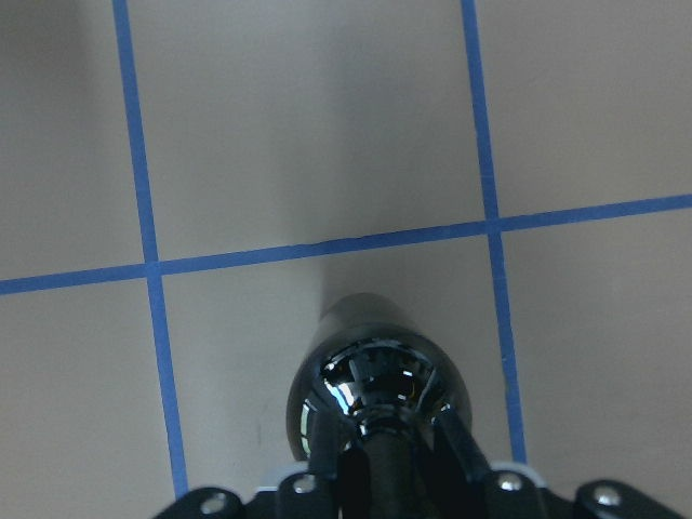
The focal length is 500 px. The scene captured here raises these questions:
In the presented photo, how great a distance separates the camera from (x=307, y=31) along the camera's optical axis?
1.137 feet

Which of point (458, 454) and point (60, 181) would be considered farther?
point (60, 181)

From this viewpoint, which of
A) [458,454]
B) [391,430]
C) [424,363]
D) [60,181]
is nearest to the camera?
[458,454]

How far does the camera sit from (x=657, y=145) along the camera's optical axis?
1.164 ft

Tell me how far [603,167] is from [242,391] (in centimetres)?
30.0

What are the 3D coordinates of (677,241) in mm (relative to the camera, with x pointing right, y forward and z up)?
(234, 357, 12)

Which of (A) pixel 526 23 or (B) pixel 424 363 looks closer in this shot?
(B) pixel 424 363

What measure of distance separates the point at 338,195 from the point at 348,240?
0.106 feet

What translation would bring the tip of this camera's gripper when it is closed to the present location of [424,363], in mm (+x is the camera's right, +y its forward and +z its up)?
(17, 35, 17)

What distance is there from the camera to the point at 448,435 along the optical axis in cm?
14.1

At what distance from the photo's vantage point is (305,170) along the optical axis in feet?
1.14

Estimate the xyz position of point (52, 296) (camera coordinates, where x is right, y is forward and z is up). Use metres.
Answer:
(-0.206, 0.345, -0.026)

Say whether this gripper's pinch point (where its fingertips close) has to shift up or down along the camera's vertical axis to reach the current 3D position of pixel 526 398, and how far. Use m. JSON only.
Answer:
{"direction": "down", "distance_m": 0.041}

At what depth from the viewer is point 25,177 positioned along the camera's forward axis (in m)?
0.34

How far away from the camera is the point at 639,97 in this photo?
354 millimetres

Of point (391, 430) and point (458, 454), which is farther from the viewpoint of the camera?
point (391, 430)

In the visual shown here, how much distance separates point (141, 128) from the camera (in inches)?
13.57

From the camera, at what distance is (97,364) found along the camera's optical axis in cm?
34.7

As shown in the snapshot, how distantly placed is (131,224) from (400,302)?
0.20 m

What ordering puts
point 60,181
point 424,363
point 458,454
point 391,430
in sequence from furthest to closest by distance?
1. point 60,181
2. point 424,363
3. point 391,430
4. point 458,454

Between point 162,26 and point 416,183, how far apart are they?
20.6 cm

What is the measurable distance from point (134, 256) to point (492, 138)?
26.3 centimetres

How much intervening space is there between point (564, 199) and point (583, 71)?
0.09 m

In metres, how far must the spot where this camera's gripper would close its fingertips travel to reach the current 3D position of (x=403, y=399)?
0.02

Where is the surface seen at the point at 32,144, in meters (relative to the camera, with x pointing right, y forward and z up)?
(-0.219, 0.343, 0.079)

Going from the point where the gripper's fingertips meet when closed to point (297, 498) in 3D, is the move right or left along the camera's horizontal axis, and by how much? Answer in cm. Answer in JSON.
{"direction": "left", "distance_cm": 2.3}

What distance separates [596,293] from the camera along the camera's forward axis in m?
0.36
